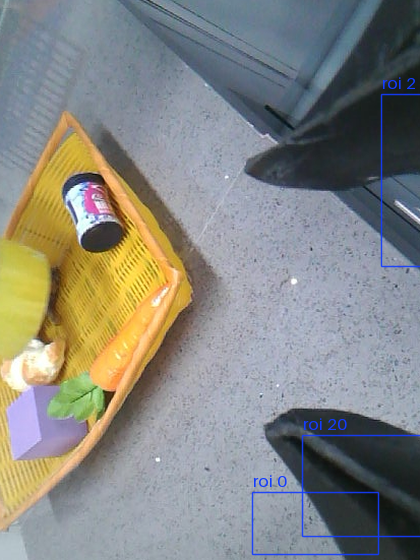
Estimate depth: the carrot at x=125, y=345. 46.8 cm
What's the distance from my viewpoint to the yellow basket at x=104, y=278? 55.9 cm
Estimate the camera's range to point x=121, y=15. 58.2 cm
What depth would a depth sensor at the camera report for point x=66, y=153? 56.0 cm
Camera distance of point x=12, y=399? 65.0 cm
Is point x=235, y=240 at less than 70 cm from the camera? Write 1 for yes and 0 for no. 1
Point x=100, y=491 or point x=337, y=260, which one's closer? Point x=337, y=260
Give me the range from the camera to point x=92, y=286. 57.6 cm
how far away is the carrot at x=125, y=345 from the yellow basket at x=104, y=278 11.7 cm
